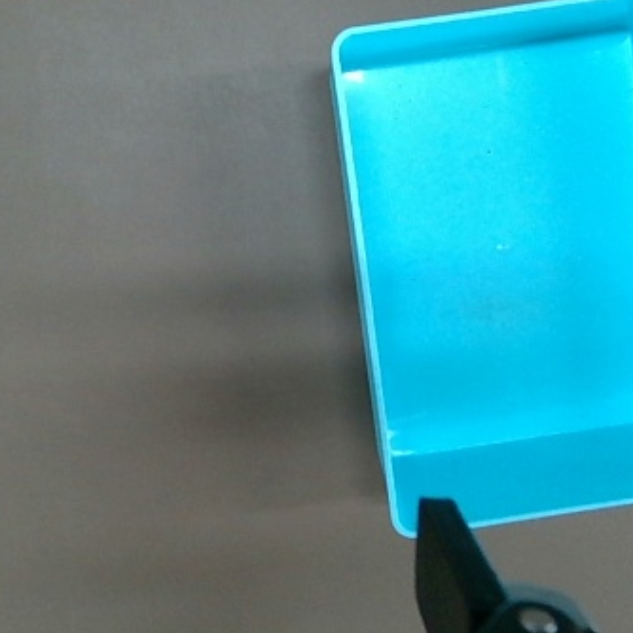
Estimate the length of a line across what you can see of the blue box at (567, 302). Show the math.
True size ≈ 32.3 cm
Edges: (527, 4), (595, 507)
Apparent size = √((595 − 527)² + (507 − 4)²) = 508 px
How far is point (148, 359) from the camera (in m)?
0.55
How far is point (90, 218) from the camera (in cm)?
54.3
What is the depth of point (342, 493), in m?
0.57
